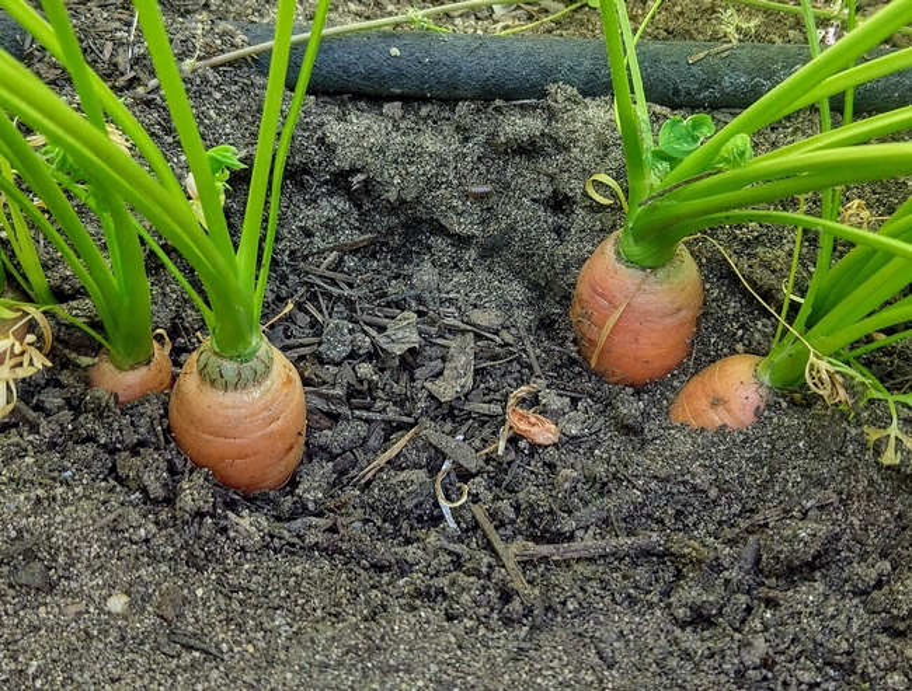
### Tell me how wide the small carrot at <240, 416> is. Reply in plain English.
Close to 1.4 inches.

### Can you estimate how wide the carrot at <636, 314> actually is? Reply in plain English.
The carrot at <636, 314>: about 1.4 inches.

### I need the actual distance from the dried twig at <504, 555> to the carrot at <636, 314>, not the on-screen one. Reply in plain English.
It comes to 3.2 inches.

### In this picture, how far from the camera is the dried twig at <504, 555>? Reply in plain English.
That's 13.2 inches.

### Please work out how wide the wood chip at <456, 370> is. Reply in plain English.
Just about 0.4 inches.

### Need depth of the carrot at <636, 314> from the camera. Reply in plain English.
The carrot at <636, 314> sits about 14.5 inches away.

